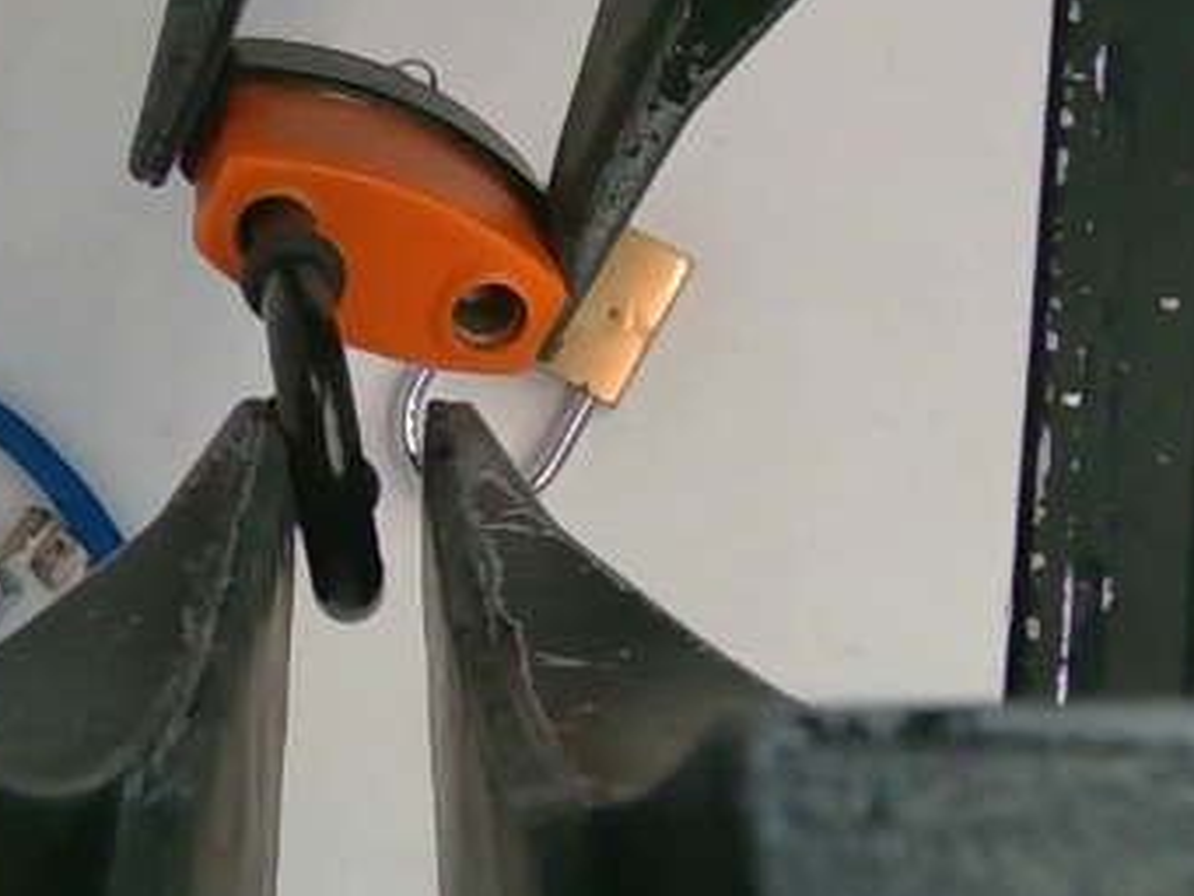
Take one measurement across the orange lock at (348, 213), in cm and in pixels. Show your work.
Real span ≈ 4.3 cm
Edges: (206, 150), (561, 309)
Apparent span = √((561 - 206)² + (309 - 150)²) = 389 px
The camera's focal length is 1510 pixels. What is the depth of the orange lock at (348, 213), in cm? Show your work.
Depth = focal length · real span / apparent span = 1510 · 4.3 / 389 = 16.7 cm
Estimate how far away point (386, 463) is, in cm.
47.0
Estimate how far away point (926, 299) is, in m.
0.442
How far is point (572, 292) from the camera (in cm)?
17.6
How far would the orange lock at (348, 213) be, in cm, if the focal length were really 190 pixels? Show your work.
Depth = focal length · real span / apparent span = 190 · 4.3 / 389 = 2.1 cm
